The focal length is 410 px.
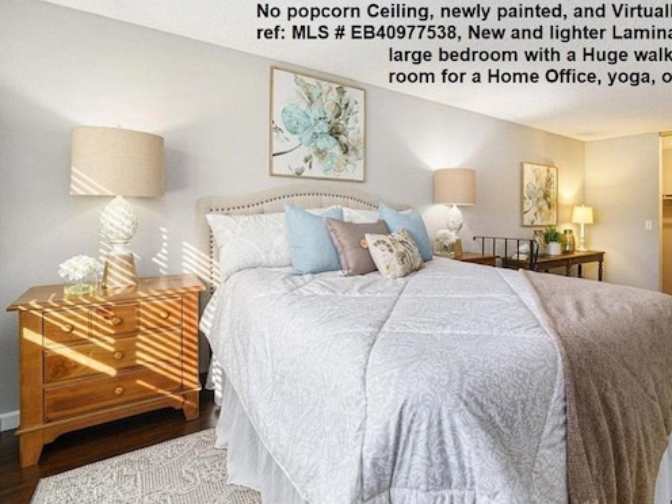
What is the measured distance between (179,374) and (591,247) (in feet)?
17.9

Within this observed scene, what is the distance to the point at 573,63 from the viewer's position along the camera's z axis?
9.52 feet

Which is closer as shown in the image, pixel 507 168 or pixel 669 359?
pixel 669 359

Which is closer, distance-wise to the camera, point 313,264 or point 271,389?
point 271,389

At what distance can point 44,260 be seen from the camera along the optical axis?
241 cm

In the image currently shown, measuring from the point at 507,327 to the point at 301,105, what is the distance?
250 centimetres

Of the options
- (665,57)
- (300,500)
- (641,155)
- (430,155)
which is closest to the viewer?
(300,500)

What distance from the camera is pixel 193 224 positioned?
2.80 metres

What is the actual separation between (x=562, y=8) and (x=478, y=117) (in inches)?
79.6

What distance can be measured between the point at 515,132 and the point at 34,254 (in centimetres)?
454

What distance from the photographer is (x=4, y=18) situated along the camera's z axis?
7.53ft

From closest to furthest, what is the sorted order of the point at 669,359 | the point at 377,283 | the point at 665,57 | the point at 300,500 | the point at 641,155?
the point at 300,500 → the point at 669,359 → the point at 377,283 → the point at 665,57 → the point at 641,155

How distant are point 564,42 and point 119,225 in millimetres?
2959

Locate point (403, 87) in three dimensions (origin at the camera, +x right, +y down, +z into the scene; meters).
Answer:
(0.59, -1.43, 3.54)

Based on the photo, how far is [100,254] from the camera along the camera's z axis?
8.29ft

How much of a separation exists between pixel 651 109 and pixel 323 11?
11.4 ft

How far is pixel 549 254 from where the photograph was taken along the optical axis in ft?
15.0

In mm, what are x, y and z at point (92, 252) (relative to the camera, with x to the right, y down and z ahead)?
(-1417, 6, 2512)

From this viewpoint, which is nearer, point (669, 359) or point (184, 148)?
point (669, 359)

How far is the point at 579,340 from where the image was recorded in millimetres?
1132

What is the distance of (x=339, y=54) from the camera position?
292 cm

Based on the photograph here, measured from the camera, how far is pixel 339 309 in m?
1.45

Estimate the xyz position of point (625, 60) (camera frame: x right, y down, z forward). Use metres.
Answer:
(2.07, -1.37, 2.81)
